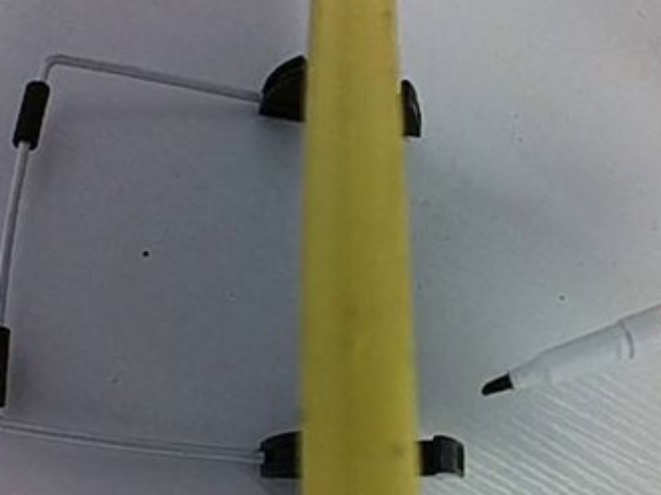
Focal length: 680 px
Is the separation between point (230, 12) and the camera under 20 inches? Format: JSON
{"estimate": true}
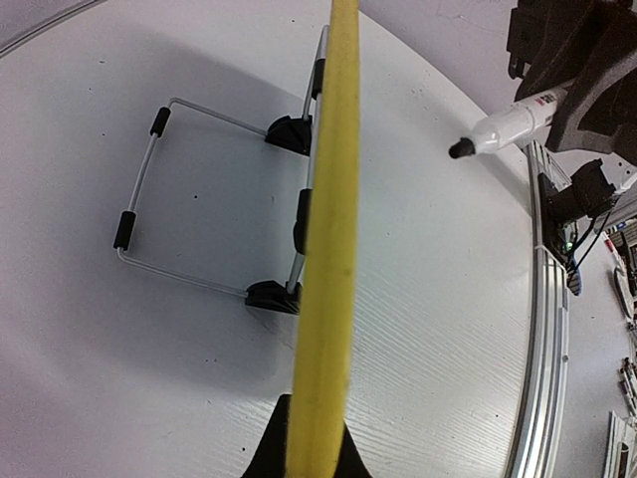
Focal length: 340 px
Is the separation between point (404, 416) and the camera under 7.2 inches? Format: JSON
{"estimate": false}
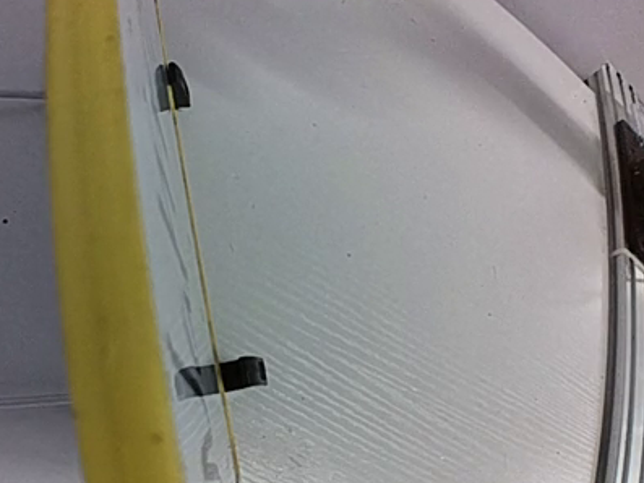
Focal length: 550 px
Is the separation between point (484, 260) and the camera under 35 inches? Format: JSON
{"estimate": true}
